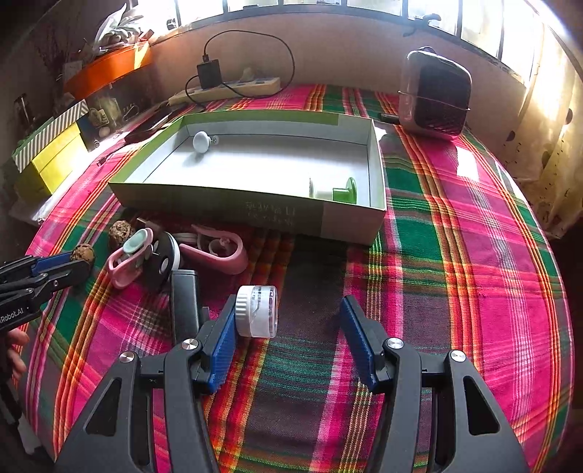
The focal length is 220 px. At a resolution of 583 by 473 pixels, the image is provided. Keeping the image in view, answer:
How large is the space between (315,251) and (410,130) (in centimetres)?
26.0

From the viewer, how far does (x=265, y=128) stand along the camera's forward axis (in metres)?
0.24

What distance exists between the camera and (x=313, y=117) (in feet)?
0.71

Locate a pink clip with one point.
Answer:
[129, 257]

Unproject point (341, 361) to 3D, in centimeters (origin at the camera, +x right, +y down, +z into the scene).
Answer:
(2.8, 6.3, 10.7)

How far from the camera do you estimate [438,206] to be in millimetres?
170

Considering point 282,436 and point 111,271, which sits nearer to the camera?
point 282,436

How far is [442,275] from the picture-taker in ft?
0.43

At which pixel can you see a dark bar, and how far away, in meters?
[185, 306], 0.102 meters

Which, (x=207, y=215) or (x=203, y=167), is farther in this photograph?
(x=203, y=167)

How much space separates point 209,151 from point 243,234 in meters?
0.14

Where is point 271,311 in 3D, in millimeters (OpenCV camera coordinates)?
(-9, 32, 103)

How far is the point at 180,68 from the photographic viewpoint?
419 millimetres

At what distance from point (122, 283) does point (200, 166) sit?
146 millimetres

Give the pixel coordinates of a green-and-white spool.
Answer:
(333,190)

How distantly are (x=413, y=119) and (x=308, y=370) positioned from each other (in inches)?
12.70

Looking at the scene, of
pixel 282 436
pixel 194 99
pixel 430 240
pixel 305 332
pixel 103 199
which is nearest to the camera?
pixel 282 436

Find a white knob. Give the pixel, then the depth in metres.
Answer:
[201,141], 0.219 metres

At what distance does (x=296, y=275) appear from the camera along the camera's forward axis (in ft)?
0.46

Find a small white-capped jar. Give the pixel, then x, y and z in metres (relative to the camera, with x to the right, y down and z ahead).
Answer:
(256, 311), at (-0.016, 0.032, 0.102)

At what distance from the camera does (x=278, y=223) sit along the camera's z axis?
0.15m

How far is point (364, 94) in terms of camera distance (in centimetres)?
39.1

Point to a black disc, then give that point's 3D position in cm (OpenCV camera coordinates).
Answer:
[164,264], at (-7.7, 1.3, 12.3)
